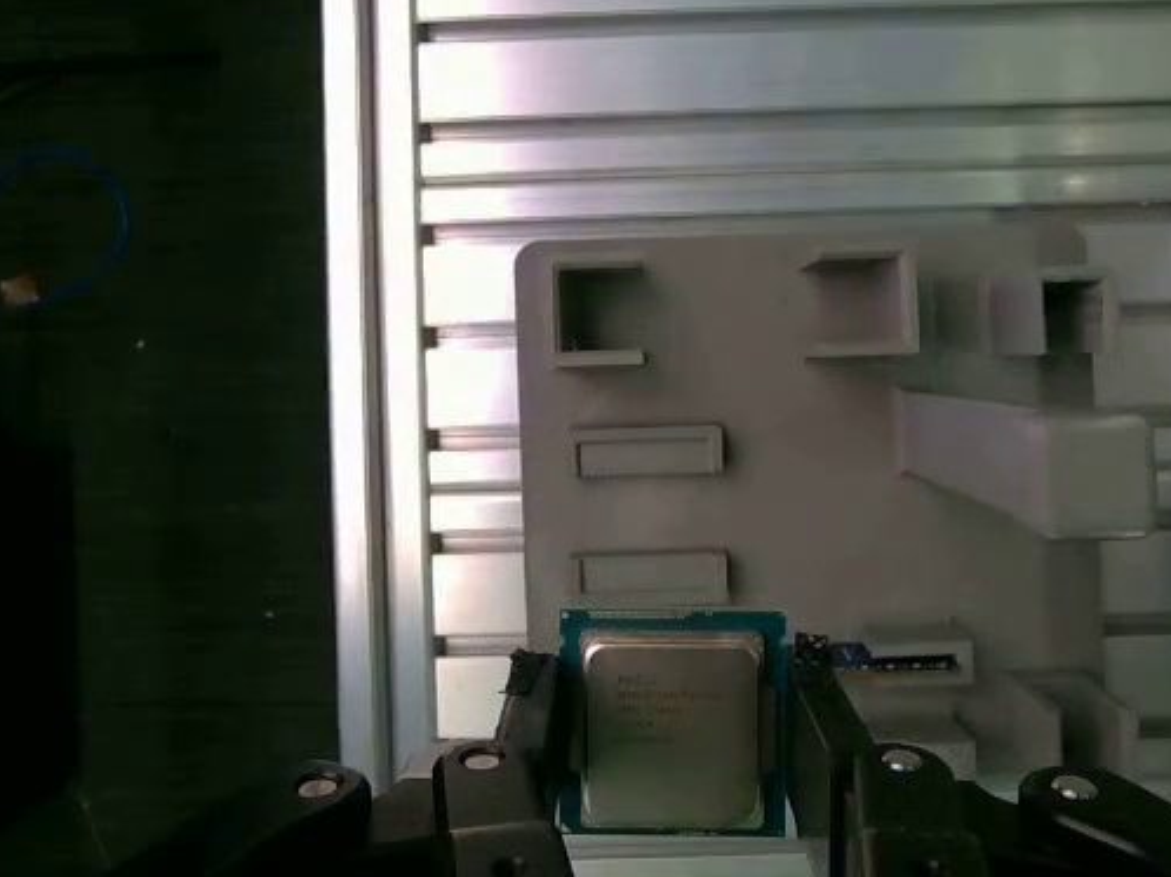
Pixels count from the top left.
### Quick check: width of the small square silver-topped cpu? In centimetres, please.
2.8 cm

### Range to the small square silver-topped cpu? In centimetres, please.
14.8 cm

